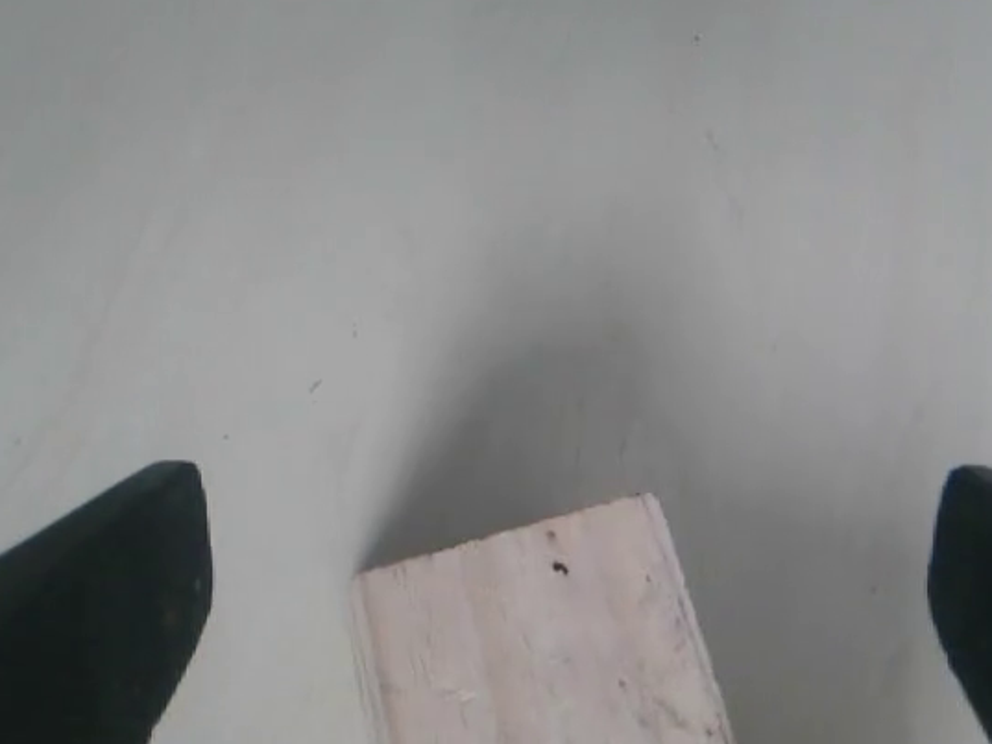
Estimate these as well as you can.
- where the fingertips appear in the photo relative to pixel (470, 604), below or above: above
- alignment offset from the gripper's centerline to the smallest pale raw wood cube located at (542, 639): left 0.004 m, down 0.050 m
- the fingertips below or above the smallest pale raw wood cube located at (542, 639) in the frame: above
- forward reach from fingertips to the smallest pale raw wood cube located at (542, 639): 0.034 m
